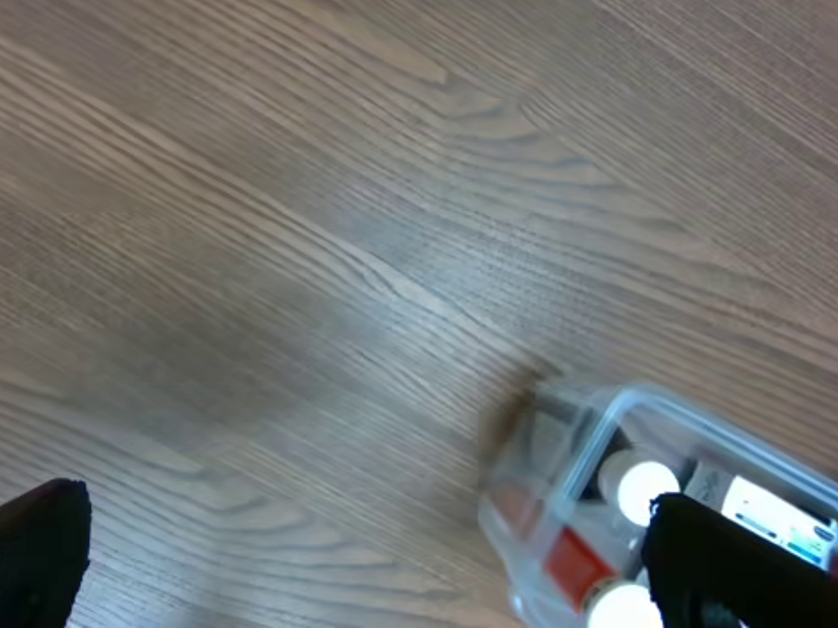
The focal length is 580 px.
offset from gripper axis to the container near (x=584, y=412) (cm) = right: 14.2, down: 15.4
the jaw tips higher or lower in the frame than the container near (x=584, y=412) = lower
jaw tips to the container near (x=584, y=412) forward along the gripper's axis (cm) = 23.8
